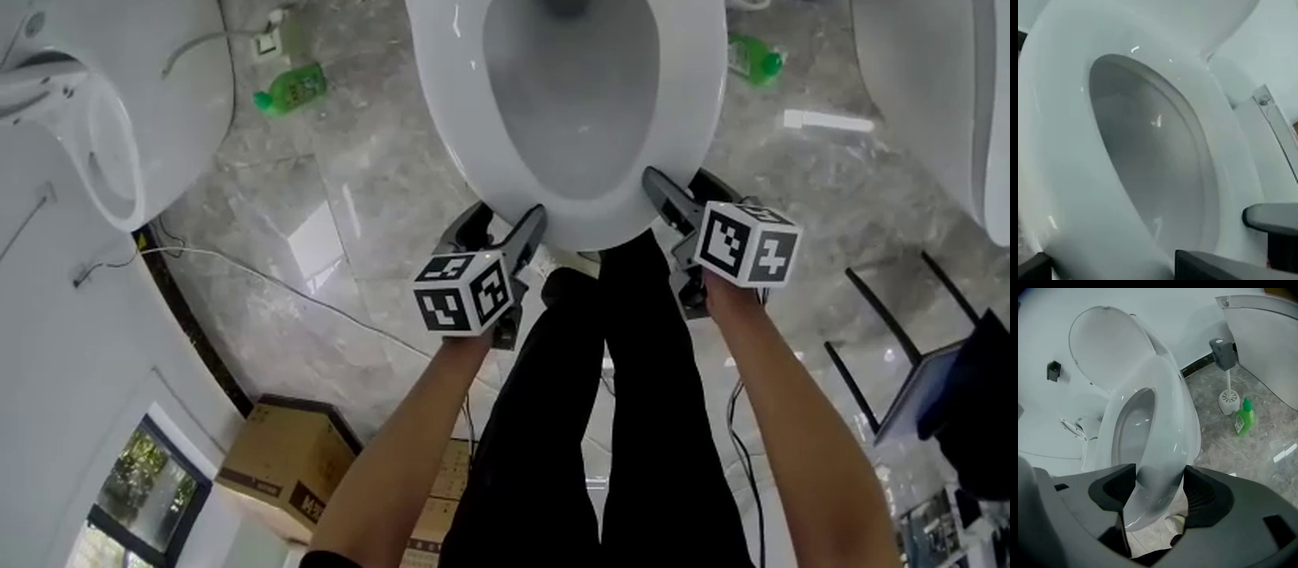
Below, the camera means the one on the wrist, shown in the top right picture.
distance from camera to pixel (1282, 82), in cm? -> 100.1
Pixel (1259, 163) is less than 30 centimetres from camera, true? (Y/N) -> N
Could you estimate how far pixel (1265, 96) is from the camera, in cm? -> 78.5
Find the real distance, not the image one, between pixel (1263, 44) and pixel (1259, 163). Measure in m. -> 0.534
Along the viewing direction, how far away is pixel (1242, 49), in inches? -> 32.9
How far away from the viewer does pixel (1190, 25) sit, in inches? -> 15.7
